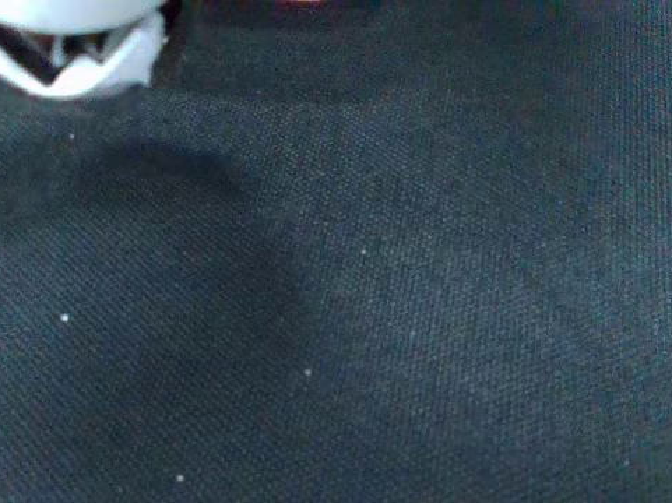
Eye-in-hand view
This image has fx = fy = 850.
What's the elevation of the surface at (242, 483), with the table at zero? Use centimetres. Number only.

0.0

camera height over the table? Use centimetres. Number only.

8.5

